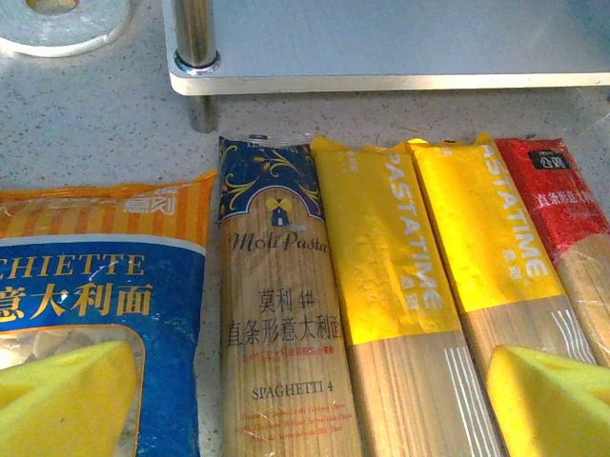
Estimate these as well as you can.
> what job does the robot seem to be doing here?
probably picking or sorting pasta packs
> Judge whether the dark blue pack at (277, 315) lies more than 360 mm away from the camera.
no
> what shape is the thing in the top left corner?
round, like a disc
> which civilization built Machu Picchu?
the Inca
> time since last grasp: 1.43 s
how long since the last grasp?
1.43 s
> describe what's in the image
Several packs of pasta lie on a speckled grey surface in front of a raised metal shelf, with yellow-green gripper fingertips at the lower left and right edges.
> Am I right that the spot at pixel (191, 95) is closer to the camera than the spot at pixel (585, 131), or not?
yes
